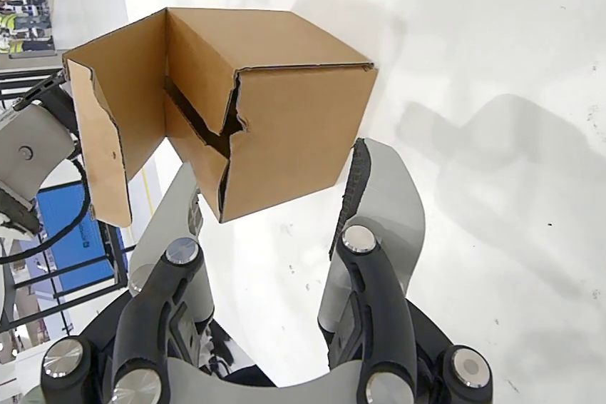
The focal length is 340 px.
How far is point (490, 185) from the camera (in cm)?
13.8
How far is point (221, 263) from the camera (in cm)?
41.6
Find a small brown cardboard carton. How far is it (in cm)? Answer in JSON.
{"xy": [256, 98], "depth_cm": 13.6}
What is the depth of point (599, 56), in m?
0.100
